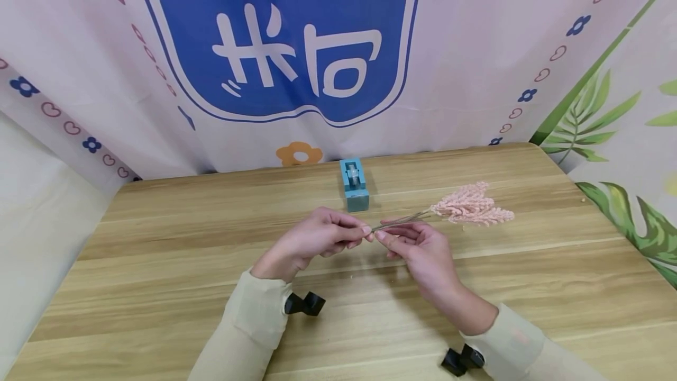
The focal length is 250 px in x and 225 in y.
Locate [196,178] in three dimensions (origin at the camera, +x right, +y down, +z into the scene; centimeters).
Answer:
(-35.5, -3.4, 60.2)

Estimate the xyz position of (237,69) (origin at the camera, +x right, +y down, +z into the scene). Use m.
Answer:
(-0.169, -0.210, 0.394)

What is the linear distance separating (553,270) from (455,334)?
0.701ft

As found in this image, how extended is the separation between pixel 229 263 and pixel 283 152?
278 millimetres

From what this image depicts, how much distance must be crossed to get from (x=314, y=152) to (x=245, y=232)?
0.245 meters

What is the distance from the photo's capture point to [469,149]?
623 mm

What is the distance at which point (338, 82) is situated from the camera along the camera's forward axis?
41.9 cm

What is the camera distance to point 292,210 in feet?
1.716

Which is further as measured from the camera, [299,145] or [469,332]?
[299,145]

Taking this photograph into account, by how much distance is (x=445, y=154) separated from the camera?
24.37 inches

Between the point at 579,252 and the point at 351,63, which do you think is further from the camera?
the point at 579,252

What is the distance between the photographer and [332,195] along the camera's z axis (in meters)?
0.551

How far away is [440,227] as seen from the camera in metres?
0.490

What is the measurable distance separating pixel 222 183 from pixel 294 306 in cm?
39.2

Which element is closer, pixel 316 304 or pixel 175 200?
pixel 316 304

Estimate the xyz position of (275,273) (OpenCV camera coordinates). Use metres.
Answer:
(-0.085, 0.109, 0.304)

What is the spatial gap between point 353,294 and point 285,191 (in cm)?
27.7

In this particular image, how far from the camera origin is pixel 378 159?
24.60 inches

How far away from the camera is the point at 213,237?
0.486 metres

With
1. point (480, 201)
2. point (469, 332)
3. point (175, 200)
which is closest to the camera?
point (469, 332)

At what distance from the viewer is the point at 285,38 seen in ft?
1.256

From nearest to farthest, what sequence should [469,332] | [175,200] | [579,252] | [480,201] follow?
[469,332] < [480,201] < [579,252] < [175,200]

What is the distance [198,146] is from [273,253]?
38.0 cm
